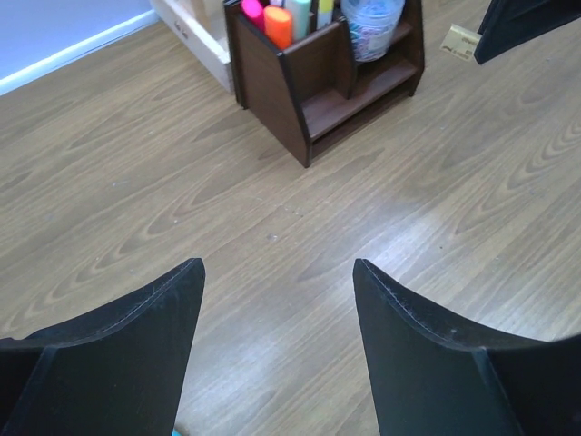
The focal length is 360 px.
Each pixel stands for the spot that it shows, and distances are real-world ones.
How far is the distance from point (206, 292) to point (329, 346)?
134mm

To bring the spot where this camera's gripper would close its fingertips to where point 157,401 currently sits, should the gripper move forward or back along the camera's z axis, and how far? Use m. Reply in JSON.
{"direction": "back", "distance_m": 0.049}

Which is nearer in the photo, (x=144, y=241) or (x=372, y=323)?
(x=372, y=323)

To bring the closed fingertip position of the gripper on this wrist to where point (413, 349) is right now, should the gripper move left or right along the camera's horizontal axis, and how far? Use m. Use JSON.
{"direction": "right", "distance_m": 0.033}

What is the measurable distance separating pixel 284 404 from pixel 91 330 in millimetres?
280

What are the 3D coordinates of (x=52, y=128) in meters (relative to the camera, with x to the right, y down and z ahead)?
(-0.313, -0.122, 0.457)

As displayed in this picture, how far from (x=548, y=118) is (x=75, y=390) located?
1.819ft

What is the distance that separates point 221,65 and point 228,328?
1.024 ft

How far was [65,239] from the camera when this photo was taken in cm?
39.0

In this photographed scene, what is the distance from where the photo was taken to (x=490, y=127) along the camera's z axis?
44.3 cm

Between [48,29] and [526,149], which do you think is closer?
[526,149]

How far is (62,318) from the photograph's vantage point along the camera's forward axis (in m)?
0.353

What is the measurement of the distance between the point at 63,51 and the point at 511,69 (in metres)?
0.647

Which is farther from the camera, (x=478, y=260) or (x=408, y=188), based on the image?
(x=408, y=188)

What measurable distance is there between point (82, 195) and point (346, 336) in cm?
33.8

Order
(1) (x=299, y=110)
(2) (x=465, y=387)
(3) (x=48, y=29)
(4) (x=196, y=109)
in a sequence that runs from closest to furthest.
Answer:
(2) (x=465, y=387)
(1) (x=299, y=110)
(4) (x=196, y=109)
(3) (x=48, y=29)

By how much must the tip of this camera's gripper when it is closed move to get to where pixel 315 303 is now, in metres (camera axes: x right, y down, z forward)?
(0.029, 0.062, 0.206)

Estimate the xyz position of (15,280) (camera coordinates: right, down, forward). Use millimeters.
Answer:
(-293, 61, 371)

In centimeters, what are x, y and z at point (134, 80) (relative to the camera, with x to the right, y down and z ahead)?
(-22.0, -19.7, 49.0)

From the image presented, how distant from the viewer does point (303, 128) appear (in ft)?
1.211

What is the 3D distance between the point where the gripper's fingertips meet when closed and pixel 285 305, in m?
0.215

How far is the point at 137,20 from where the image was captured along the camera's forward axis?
1.797 ft

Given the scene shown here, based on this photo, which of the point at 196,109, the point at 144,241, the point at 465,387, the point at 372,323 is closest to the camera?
the point at 465,387

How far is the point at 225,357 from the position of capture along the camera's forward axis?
0.335 m

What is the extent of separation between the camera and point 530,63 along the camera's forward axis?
489mm

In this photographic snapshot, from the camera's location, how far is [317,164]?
42.5 centimetres

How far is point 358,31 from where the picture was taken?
347mm
